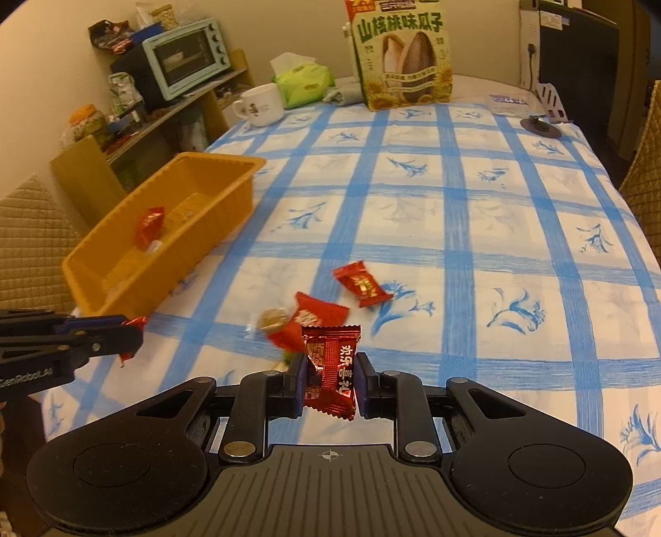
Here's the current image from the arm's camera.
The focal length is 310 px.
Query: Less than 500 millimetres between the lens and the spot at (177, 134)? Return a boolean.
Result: False
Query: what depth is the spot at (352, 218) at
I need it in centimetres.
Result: 33.9 centimetres
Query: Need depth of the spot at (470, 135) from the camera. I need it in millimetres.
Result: 425 millimetres
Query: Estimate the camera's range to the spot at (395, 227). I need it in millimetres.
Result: 317 millimetres
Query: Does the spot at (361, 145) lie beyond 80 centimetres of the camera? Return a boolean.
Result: False
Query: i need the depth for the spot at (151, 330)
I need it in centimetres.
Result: 29.3 centimetres
